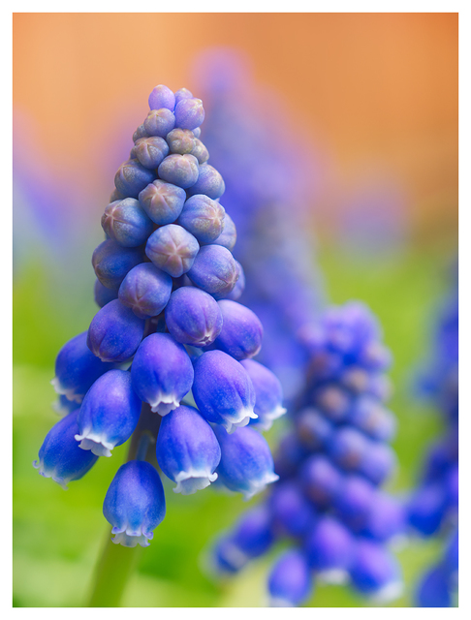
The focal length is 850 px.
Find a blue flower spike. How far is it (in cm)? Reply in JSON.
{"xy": [166, 340], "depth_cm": 5.8}
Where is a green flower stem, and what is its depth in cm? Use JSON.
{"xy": [120, 554], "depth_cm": 6.4}
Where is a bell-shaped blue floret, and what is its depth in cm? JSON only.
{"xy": [187, 449], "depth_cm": 5.7}
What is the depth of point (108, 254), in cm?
5.9
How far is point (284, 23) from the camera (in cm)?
9.3
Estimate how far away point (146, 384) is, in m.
0.057
